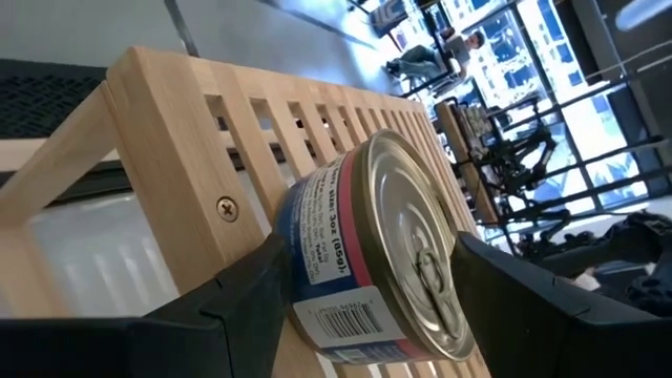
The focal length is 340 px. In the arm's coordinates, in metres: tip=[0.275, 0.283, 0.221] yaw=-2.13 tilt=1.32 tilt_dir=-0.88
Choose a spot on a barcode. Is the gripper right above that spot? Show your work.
Barcode: at (349, 320)
Going straight down, the gripper lands at: (370, 251)
Offset right in the picture ≈ 0.002 m
Offset up in the picture ≈ -0.020 m
Picture right, in the arm's axes = (cos(yaw), sin(yaw)) = (cos(-2.13), sin(-2.13)) = (-0.531, -0.848)
Picture up, in the arm's axes = (-sin(yaw), cos(yaw)) = (0.848, -0.531)
Move = offset right * picture right + offset up * picture up = 0.002 * (-0.531, -0.848) + (-0.020) * (0.848, -0.531) = (-0.018, 0.009) m
Target = tip + move = (0.275, 0.283) + (-0.018, 0.009) = (0.257, 0.292) m
Distance to move = sqrt((-0.018)^2 + 0.009^2) = 0.02012 m
Lined up (within 0.02 m)? 0.02012 >= 0.02, so no
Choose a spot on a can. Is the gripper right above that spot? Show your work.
Can: at (364, 226)
Going straight down, the gripper lands at: (370, 251)
Offset right in the picture ≈ -0.015 m
Offset up in the picture ≈ -0.005 m, ignoring height (the point only appears above the landing spot because of the viewpoint)
Picture right, in the arm's axes = (cos(yaw), sin(yaw)) = (cos(-2.13), sin(-2.13)) = (-0.531, -0.848)
Picture up, in the arm's axes = (-sin(yaw), cos(yaw)) = (0.848, -0.531)
Move = offset right * picture right + offset up * picture up = -0.015 * (-0.531, -0.848) + (-0.005) * (0.848, -0.531) = (0.004, 0.015) m
Target = tip + move = (0.275, 0.283) + (0.004, 0.015) = (0.279, 0.298) m
Distance to move = sqrt(0.004^2 + 0.015^2) = 0.016 m
Lined up (within 0.02 m)? 0.016 < 0.02, so yes
